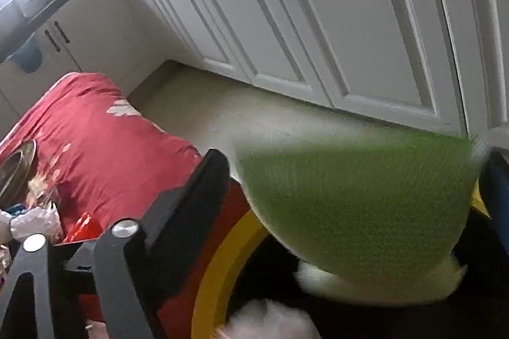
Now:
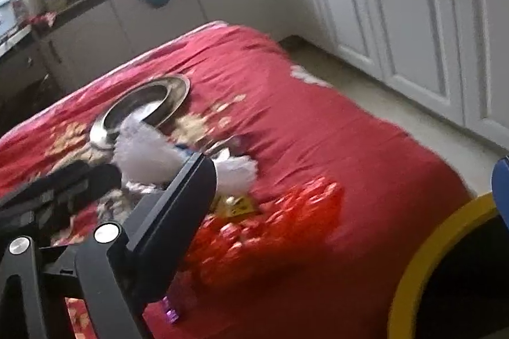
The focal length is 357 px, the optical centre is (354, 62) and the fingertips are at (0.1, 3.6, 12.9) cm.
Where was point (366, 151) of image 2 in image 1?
[150, 174]
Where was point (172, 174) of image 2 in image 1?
[3, 235]
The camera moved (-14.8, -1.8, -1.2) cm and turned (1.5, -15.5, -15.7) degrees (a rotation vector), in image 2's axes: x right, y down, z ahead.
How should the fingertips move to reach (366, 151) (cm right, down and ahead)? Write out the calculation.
Same point in image 1: (150, 174)
Lens distortion: too large to triangulate
Estimated depth ≈ 34.1 cm
Right of the camera ≈ 1.2 cm
Down from the camera ≈ 8.7 cm
Offset = (right, down, depth) − fingertips = (1.2, 8.7, 34.1) − (0.1, 3.6, 12.9) = (1.1, 5.1, 21.2) cm
Between the fingers? no
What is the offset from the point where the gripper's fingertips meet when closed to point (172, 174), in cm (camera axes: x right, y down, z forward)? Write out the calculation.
Same point in image 1: (3, 235)
Lens distortion: too large to triangulate
Estimated depth ≈ 28.1 cm
Right of the camera ≈ -16.5 cm
Down from the camera ≈ 10.1 cm
Offset = (right, down, depth) − fingertips = (-16.5, 10.1, 28.1) − (0.1, 3.6, 12.9) = (-16.6, 6.5, 15.2) cm
Between the fingers? no
